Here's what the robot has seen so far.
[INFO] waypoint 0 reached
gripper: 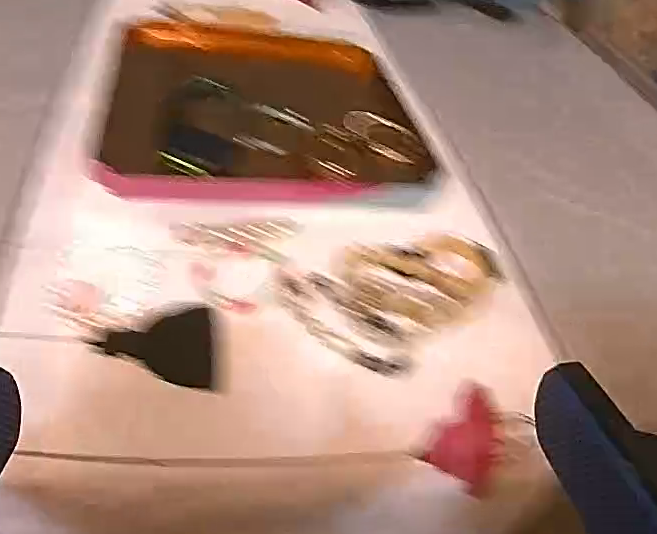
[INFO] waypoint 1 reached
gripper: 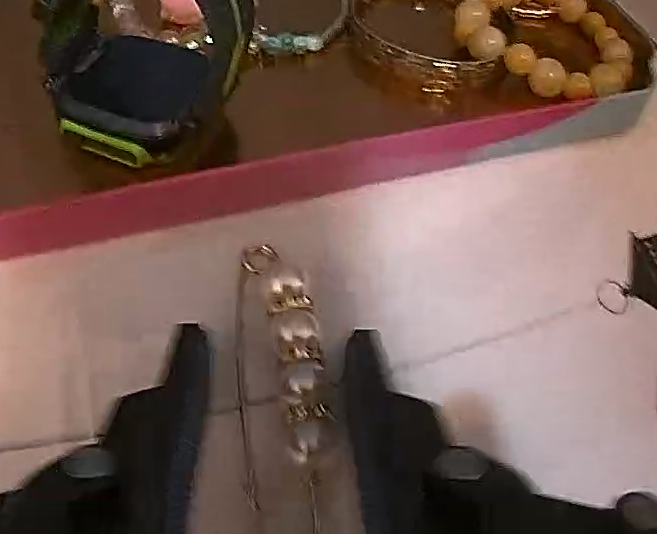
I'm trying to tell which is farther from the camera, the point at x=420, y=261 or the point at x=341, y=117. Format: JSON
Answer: {"estimate": "point at x=341, y=117"}
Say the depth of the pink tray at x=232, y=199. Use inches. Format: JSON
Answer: {"estimate_in": 5.9}
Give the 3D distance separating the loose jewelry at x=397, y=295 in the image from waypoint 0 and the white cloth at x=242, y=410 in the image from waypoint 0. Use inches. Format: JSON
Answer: {"estimate_in": 4.9}
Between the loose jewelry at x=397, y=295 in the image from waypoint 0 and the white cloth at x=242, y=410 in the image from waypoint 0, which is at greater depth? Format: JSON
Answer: {"estimate": "loose jewelry"}
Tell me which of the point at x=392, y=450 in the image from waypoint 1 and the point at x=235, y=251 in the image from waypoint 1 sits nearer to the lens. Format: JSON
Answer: {"estimate": "point at x=392, y=450 in the image from waypoint 1"}
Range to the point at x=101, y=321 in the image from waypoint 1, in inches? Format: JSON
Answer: {"estimate_in": 5.3}
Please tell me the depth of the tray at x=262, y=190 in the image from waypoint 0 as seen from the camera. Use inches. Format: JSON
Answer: {"estimate_in": 15.6}
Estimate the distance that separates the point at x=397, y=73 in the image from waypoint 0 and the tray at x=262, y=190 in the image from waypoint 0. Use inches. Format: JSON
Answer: {"estimate_in": 11.1}
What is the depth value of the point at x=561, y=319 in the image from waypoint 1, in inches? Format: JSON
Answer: {"estimate_in": 5.8}
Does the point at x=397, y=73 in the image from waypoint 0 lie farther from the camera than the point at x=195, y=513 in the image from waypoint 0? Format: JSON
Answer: {"estimate": true}
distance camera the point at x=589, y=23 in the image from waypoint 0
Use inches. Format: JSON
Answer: {"estimate_in": 32.7}
